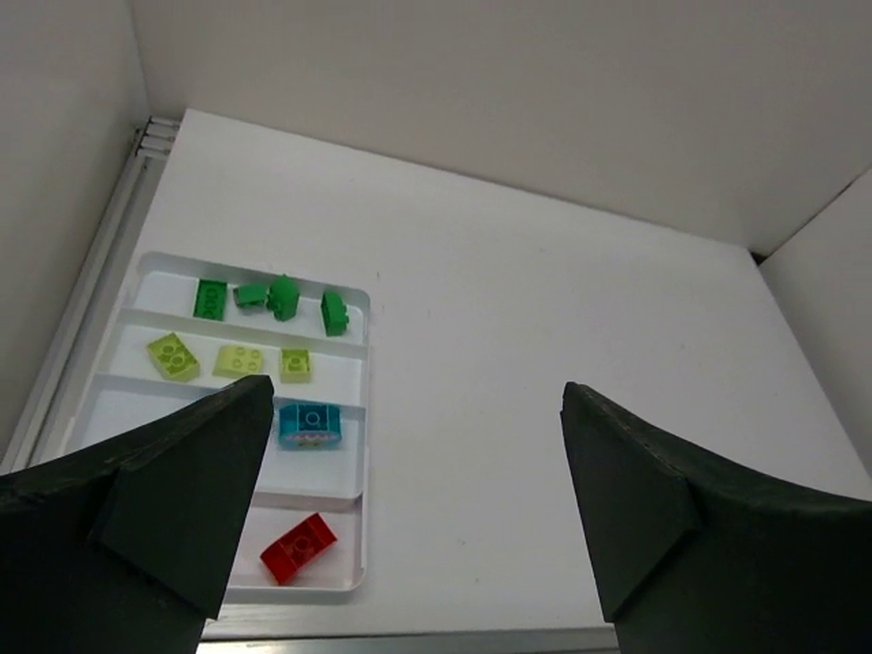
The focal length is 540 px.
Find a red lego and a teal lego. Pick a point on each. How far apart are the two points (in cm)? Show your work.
Red lego: pixel (297, 547), depth: about 47.7 cm
Teal lego: pixel (309, 424), depth: about 53.1 cm
Difference across the image: about 10.1 cm
Depth difference = 53.1 - 47.7 = 5.4 cm
Total distance = sqrt(difference across the image^2 + depth difference^2) = sqrt(10.1^2 + 5.4^2) = 11.5 cm
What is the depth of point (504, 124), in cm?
85.0
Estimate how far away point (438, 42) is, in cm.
73.5
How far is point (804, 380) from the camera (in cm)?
92.0
